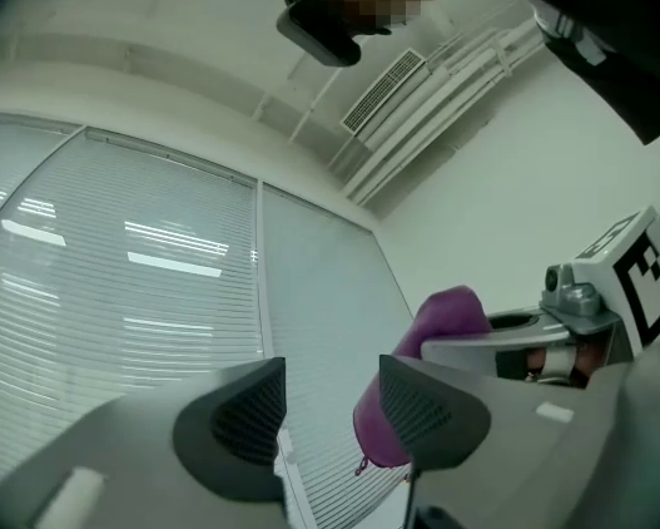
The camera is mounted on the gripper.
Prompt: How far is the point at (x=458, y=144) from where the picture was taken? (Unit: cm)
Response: Roughly 133.3 centimeters.

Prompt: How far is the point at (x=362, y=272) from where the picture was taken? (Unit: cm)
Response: Roughly 122.8 centimeters.

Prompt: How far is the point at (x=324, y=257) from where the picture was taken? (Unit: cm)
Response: Roughly 106.4 centimeters.

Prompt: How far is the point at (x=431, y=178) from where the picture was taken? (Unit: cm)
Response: Roughly 151.8 centimeters.

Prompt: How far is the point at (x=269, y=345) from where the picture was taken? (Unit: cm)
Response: Roughly 57.8 centimeters.

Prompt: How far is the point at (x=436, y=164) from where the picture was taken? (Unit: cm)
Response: Roughly 149.7 centimeters.

